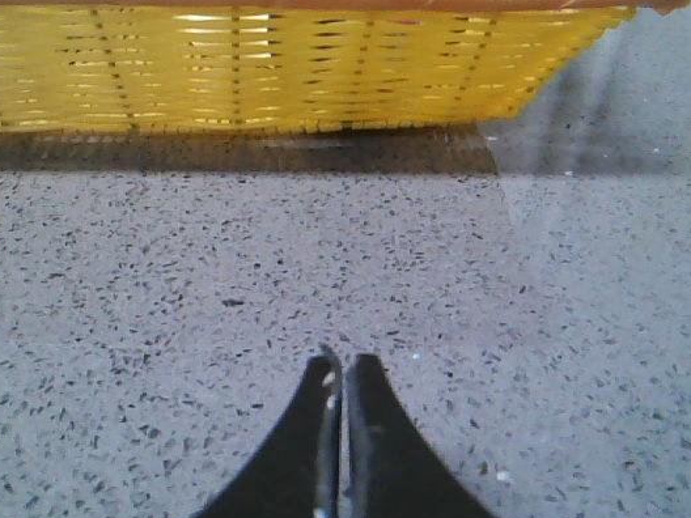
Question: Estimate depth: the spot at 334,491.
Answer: About 80 millimetres from the camera.

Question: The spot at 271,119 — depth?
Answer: Roughly 242 millimetres.

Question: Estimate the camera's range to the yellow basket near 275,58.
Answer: Roughly 210 millimetres.

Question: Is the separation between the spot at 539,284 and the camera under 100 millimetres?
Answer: no

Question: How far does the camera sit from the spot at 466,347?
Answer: I'd say 185 millimetres.

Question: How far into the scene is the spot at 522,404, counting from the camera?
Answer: Somewhere near 171 millimetres.

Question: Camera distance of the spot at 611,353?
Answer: 186 millimetres or so.

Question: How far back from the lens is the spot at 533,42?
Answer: 208 millimetres, roughly.

